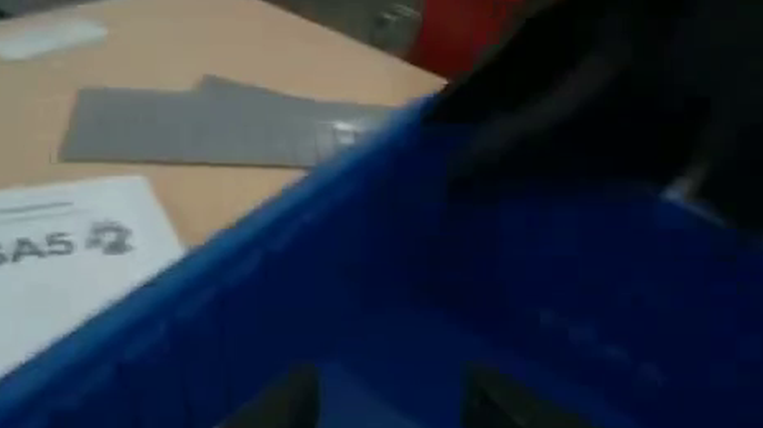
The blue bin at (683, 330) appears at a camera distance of 38 cm.
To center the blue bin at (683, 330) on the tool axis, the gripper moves 23 cm right and 10 cm down.
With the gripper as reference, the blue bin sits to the right.
